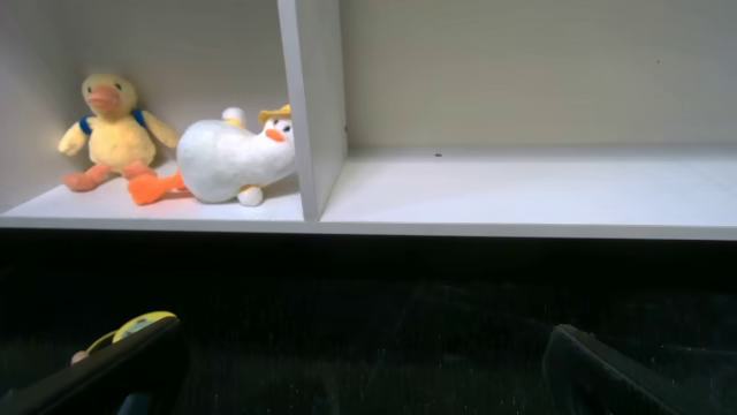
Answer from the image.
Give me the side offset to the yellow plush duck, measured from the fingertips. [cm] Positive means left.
+27.0
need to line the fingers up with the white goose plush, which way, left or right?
left
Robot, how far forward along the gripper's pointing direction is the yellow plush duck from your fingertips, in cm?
31.2
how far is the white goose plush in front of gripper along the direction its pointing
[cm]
23.3
